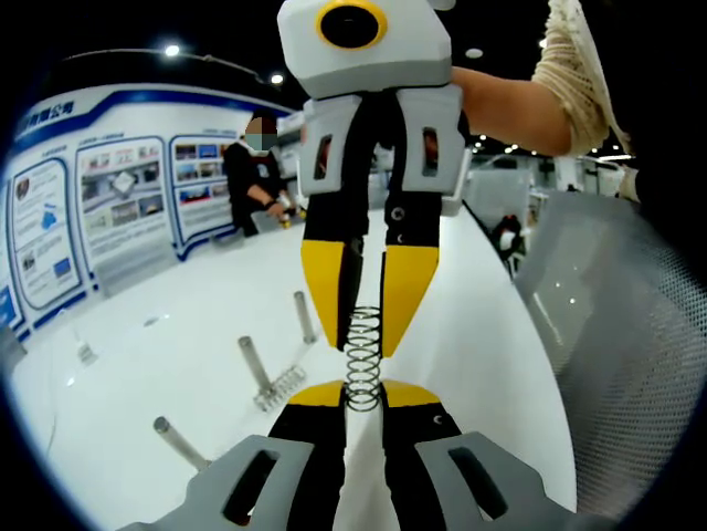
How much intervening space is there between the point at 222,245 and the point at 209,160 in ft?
5.738

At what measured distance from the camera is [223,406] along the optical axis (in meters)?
0.156

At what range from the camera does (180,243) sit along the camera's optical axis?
172.9cm

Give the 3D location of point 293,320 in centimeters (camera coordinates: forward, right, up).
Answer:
(29.8, -8.5, -6.5)

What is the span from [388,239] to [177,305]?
49.6cm

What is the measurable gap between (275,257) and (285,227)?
68.6cm

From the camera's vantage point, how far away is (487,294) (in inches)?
11.55

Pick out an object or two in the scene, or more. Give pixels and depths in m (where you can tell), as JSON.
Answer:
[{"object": "metal pins", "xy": [254, 366], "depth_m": 0.162}, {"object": "spring", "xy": [363, 360]}]

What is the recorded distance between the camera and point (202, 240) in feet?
6.436

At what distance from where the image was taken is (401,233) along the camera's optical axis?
8.7 cm

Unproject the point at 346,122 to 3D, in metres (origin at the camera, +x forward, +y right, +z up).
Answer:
(0.100, -0.006, 0.074)

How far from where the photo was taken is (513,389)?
0.458 feet

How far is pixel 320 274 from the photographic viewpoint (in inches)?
3.81

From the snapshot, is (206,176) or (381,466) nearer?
(381,466)

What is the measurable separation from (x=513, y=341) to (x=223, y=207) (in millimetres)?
2648

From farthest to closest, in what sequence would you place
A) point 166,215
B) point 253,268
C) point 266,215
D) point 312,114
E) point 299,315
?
point 166,215
point 266,215
point 253,268
point 299,315
point 312,114

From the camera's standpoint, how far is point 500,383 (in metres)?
0.150

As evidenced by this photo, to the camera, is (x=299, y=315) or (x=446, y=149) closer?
(x=446, y=149)
